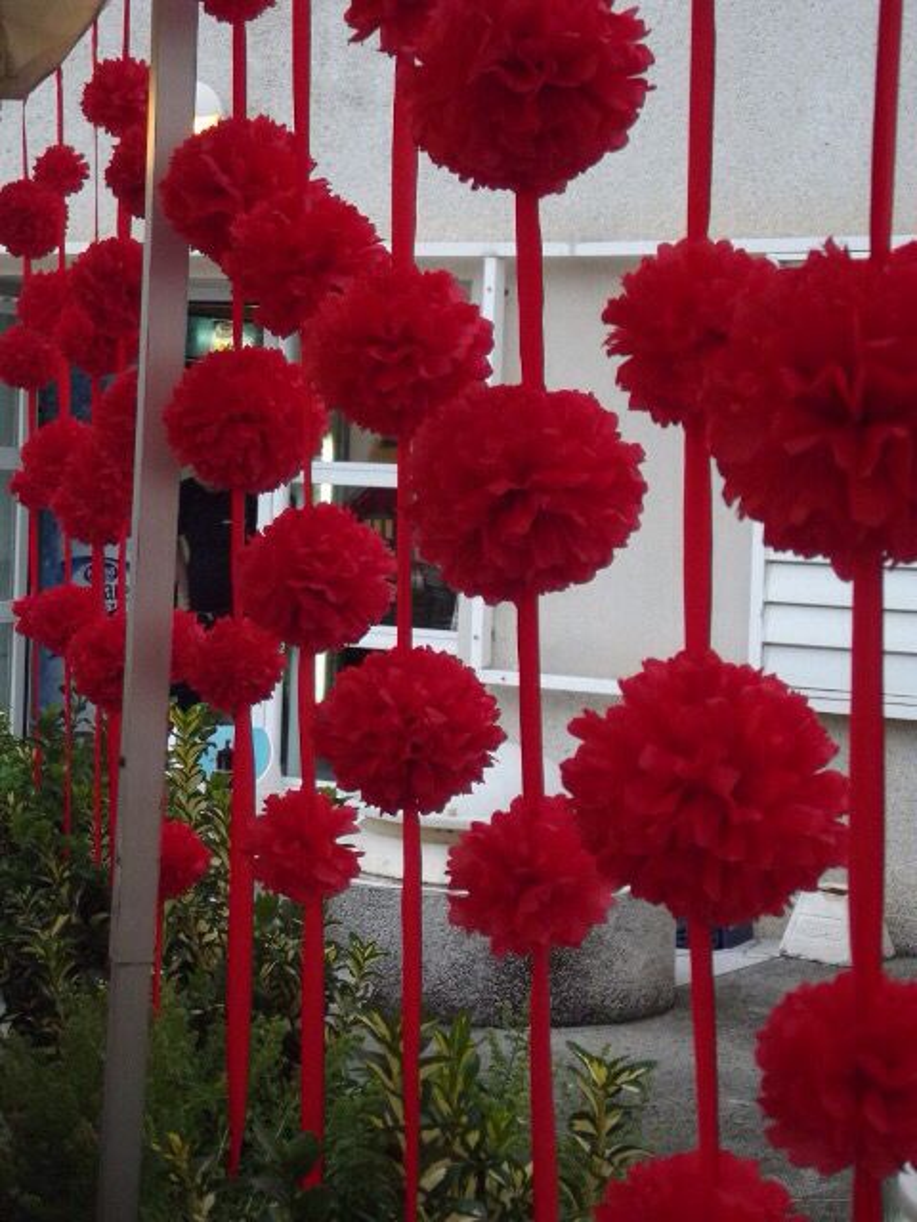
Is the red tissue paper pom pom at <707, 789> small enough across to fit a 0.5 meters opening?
yes
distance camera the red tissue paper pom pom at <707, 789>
2.2 meters, roughly.
